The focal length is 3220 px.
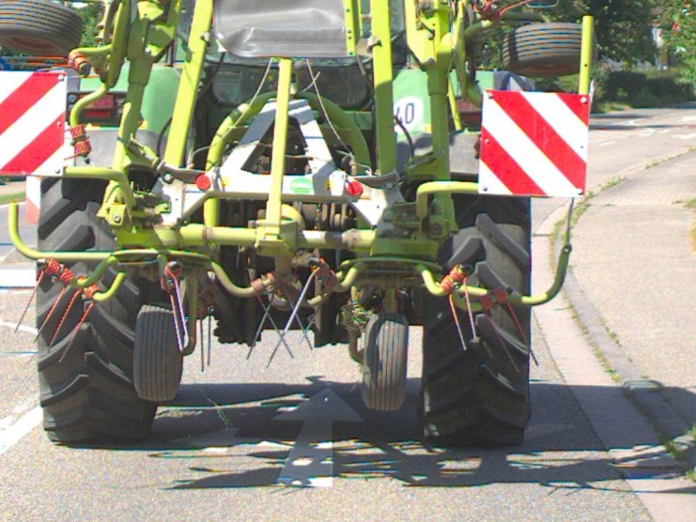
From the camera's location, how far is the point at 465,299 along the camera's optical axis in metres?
13.0

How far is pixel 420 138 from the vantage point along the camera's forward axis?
43.3 ft

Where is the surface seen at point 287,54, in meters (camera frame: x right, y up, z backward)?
(-0.23, 0.79, -12.39)

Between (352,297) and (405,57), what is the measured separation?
1064mm

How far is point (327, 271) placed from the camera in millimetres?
14813

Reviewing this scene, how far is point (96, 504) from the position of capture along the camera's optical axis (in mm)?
13202

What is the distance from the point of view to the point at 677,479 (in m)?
14.4

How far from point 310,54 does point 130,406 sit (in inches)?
108

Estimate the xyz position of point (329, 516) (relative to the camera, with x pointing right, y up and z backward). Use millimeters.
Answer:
(-74, -1006, -12785)

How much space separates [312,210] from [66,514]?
1586mm

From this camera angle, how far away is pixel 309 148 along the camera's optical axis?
42.9ft

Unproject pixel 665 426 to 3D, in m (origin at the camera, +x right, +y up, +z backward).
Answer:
(1.64, -0.85, -16.70)

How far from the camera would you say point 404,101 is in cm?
1314

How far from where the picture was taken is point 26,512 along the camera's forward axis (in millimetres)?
12809

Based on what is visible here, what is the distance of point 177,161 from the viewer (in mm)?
13369

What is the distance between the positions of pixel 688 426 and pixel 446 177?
381 centimetres
